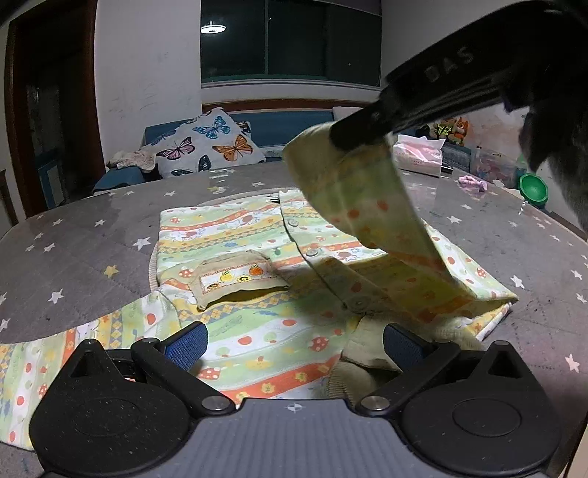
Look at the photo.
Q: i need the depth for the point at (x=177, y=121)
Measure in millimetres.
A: around 1553 mm
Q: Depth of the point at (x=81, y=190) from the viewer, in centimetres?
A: around 254 cm
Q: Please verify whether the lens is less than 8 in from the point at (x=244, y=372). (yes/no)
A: yes
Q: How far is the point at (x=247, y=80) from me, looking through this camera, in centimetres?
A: around 203 cm
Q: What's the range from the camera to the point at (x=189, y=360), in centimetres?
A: around 12 cm
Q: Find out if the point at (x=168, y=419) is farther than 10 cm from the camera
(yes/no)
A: no
